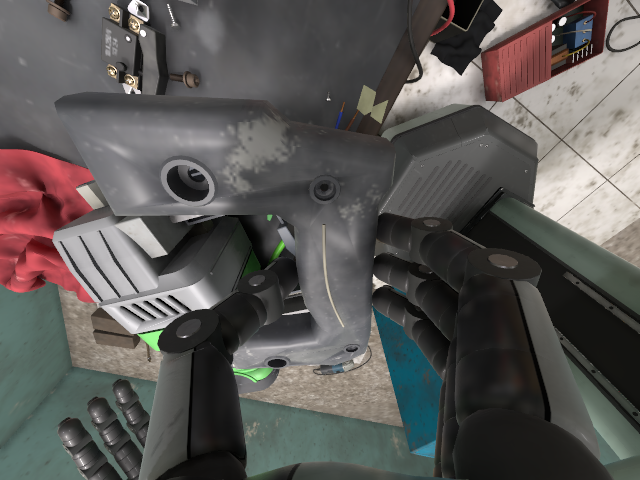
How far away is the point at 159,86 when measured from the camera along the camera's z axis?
185 millimetres

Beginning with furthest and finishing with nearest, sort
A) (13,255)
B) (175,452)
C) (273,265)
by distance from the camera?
(13,255)
(273,265)
(175,452)

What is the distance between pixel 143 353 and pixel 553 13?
2369mm

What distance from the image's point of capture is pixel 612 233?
1.060 m

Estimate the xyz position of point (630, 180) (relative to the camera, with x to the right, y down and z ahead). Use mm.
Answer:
(1219, -234, 926)

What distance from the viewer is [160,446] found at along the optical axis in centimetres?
5.4

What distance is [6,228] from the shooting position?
0.760ft

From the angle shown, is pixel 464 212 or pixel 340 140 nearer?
pixel 340 140

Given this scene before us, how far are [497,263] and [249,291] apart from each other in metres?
0.092

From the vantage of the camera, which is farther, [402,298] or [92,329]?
[92,329]

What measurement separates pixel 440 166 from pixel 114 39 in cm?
66.0

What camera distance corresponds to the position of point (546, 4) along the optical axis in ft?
2.129

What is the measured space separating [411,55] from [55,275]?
1.540 feet

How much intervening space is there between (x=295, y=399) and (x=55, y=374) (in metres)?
1.526

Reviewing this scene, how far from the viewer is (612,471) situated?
239mm

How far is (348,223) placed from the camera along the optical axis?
102 millimetres

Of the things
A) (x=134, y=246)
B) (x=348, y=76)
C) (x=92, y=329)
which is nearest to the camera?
(x=134, y=246)

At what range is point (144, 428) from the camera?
285mm

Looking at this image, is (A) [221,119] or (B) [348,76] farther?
(B) [348,76]

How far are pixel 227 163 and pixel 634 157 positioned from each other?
1.470m

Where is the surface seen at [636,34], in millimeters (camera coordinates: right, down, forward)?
(921, -598, 687)

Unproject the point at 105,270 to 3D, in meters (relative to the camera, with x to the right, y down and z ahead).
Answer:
(-0.155, 0.022, 0.171)

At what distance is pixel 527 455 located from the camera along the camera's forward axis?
0.031 m
